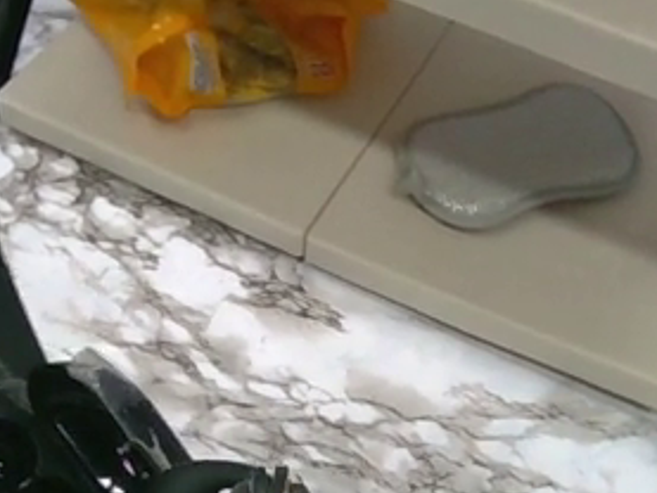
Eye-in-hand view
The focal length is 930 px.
Give me the range from the camera to pixel (300, 228).
a) 568 millimeters
b) 265 millimeters
c) 1219 millimeters
a
Quick one: depth of pixel (22, 430)?
a) 677 millimeters
b) 429 millimeters
c) 172 millimeters
d) 272 millimeters
c
What is the direct line distance between pixel (148, 74) and pixel (273, 167)?
a) 184 millimeters
b) 93 millimeters
b
Say the depth of pixel (259, 86).
a) 327 millimeters
b) 612 millimeters
b
What is the distance between the camera and pixel (383, 17)?
a) 690 millimeters
b) 1450 millimeters
a
Determine the distance from pixel (335, 295) to pixel (259, 86).
a) 430 millimeters
b) 145 millimeters
c) 249 millimeters
b
